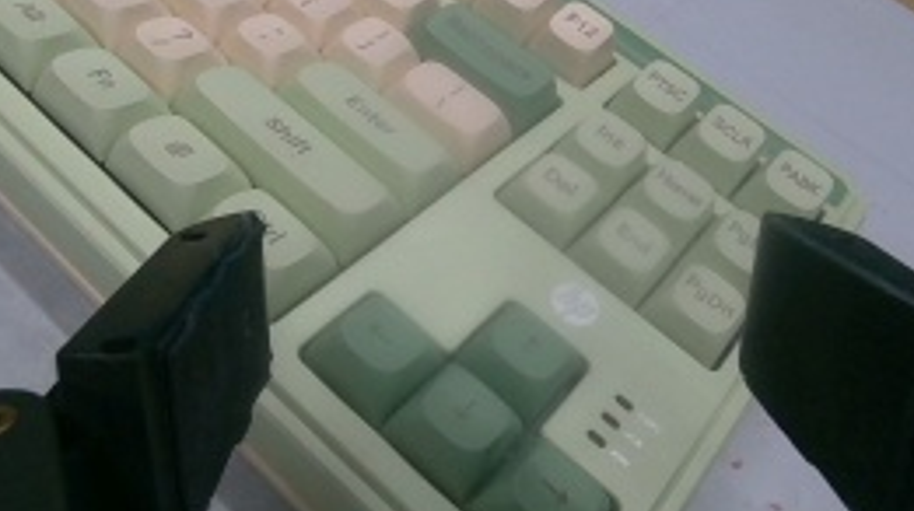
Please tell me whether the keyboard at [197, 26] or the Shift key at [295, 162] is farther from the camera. That would be the keyboard.
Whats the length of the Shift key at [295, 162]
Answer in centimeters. I make the Shift key at [295, 162] about 5.0 centimeters.
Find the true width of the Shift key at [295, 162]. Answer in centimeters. 1.6 centimeters or so.
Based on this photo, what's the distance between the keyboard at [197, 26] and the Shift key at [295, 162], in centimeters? approx 4.8 centimeters
